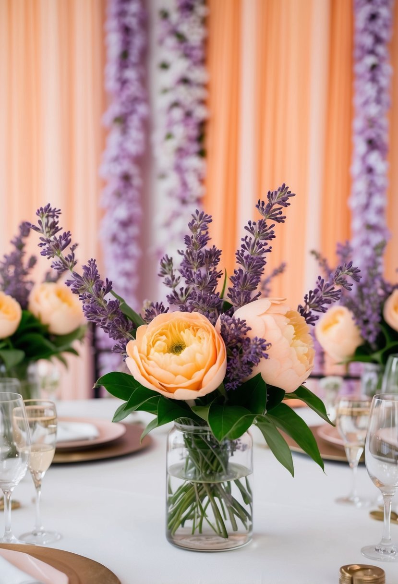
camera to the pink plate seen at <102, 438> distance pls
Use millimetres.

1725 mm

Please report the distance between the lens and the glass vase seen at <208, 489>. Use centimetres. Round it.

126 cm

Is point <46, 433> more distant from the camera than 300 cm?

no

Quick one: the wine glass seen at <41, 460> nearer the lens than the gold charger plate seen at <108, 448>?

yes

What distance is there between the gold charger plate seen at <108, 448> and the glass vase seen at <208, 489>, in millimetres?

466 mm

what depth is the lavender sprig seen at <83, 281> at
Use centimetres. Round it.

122 cm

